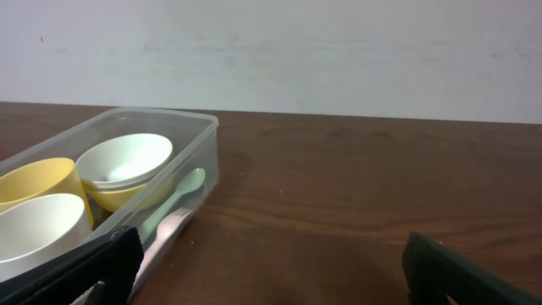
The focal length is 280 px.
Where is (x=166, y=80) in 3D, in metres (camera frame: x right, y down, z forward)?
(-0.232, -0.160, 0.621)

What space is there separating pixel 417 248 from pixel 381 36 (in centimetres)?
48.3

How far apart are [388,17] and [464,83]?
191 millimetres

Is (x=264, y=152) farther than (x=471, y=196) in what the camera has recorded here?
Yes

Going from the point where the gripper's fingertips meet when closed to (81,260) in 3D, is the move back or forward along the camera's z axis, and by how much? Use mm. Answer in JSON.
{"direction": "back", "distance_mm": 23}

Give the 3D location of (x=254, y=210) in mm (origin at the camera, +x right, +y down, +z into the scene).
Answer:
(-18, 77, 357)

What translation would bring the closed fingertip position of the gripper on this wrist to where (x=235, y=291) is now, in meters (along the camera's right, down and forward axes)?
(-0.031, 0.099, 0.168)

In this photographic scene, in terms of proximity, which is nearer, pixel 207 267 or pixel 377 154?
pixel 207 267

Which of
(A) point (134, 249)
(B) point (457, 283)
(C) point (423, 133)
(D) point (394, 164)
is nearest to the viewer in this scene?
(B) point (457, 283)

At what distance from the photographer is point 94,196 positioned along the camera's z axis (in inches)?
12.65

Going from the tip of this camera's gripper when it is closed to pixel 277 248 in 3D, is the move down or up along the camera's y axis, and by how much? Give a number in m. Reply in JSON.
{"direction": "down", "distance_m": 0.073}

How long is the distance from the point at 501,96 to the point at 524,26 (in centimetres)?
11.6

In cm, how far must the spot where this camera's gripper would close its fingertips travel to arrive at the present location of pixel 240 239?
23.4

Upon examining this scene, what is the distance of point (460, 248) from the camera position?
0.294m

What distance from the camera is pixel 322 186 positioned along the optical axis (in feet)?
1.298

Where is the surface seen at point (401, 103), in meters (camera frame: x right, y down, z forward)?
(0.267, -0.095, 0.547)

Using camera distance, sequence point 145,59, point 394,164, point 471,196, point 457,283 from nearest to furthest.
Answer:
point 457,283
point 471,196
point 394,164
point 145,59

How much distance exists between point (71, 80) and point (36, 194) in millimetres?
565

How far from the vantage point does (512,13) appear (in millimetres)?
432

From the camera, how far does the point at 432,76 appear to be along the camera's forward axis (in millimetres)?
505

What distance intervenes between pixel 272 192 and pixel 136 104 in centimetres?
47.2

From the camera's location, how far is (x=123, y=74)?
0.638 m

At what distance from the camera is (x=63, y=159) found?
0.300 meters

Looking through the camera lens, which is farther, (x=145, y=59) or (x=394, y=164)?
(x=145, y=59)

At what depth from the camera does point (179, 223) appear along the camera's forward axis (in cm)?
32.1

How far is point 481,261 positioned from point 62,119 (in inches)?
32.35

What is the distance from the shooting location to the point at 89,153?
0.360 metres
